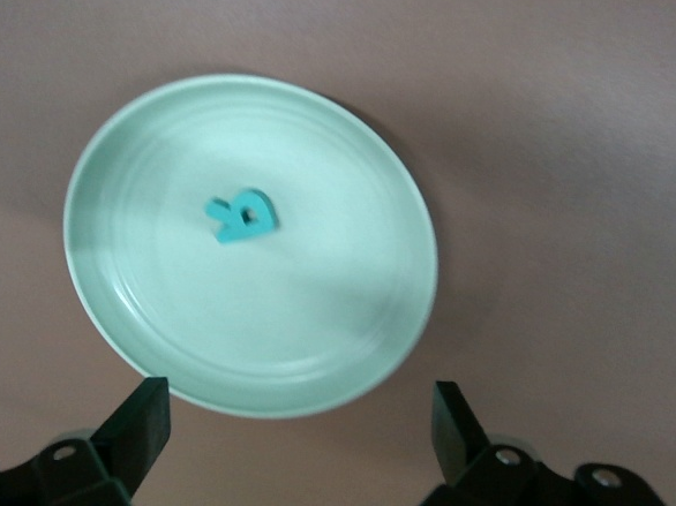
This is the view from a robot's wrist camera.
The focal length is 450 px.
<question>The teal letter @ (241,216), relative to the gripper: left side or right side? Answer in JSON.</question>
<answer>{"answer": "left"}</answer>
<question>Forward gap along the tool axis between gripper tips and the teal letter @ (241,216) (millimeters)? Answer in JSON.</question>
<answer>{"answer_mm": 86}</answer>
